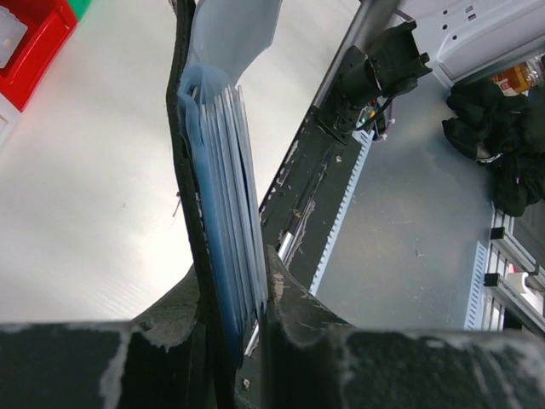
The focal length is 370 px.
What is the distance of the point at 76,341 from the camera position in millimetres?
32

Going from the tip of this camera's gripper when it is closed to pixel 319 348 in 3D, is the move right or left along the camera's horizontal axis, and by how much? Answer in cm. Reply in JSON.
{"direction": "right", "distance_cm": 1.9}

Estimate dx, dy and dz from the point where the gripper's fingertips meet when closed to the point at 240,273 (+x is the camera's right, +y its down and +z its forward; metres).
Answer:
(0.006, -0.004, -0.066)

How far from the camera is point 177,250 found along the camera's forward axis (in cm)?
40.9

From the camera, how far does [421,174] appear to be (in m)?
0.721

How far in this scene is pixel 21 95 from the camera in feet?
1.040

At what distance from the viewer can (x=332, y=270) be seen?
53.5 cm

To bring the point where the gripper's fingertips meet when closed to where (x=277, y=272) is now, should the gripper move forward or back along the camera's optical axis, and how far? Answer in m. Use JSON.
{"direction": "back", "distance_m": 0.039}

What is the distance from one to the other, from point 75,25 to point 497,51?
31.68 inches

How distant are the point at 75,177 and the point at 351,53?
0.510 metres

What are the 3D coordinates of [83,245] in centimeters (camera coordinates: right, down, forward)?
(-18.8, 4.1, 35.1)

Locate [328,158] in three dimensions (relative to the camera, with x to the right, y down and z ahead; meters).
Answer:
(0.085, -0.070, 0.578)

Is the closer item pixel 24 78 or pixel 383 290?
pixel 24 78

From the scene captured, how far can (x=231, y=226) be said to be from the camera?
8.2 centimetres

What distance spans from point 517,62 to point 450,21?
0.421 m

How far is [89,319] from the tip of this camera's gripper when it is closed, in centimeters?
26.9

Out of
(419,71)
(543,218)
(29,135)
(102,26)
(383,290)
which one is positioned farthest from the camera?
(543,218)

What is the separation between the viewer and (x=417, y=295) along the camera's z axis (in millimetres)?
638

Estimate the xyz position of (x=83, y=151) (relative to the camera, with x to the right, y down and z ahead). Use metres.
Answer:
(-0.198, -0.056, 0.370)

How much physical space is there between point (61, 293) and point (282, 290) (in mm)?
318

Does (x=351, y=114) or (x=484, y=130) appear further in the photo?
(x=484, y=130)

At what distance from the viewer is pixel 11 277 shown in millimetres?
311

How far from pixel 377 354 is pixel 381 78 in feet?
1.852

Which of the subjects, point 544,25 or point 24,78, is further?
point 544,25

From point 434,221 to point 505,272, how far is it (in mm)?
248

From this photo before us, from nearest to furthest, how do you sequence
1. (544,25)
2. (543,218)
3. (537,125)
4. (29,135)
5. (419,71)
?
(537,125), (29,135), (419,71), (544,25), (543,218)

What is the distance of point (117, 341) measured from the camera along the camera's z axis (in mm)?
32
